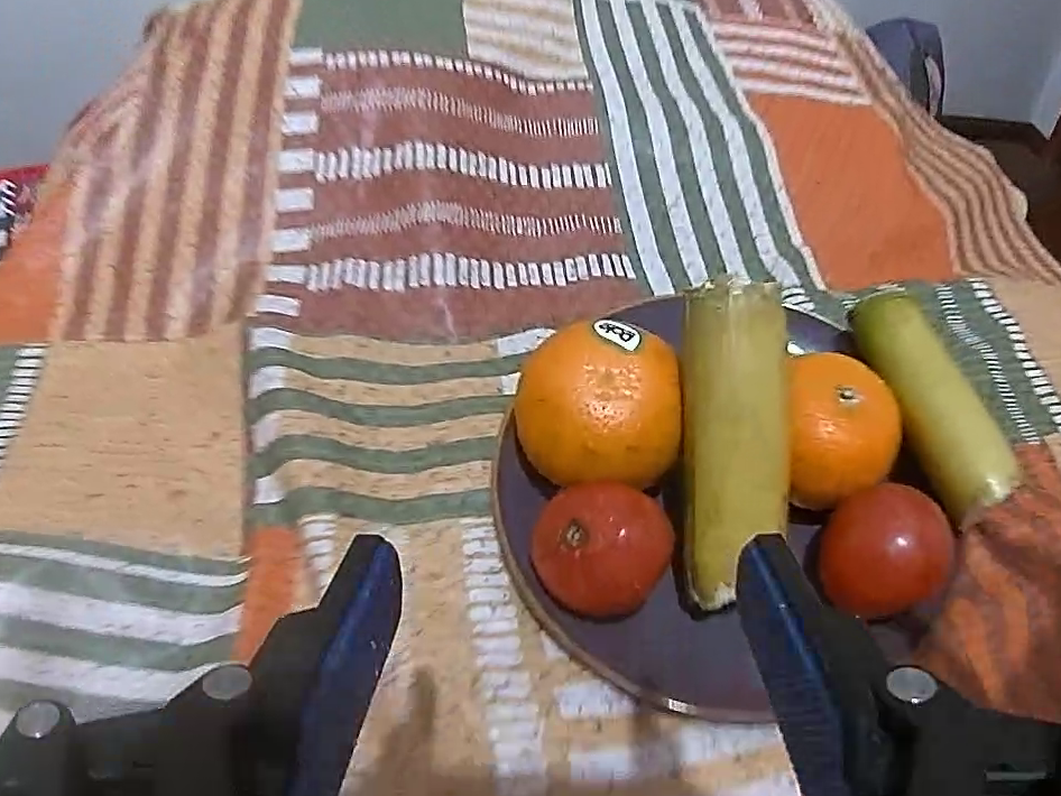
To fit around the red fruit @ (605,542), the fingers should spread 0.044 metres.
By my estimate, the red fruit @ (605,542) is 0.213 metres from the camera.
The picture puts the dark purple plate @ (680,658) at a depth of 0.221 metres.
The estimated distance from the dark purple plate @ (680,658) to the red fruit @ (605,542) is 0.053 metres.
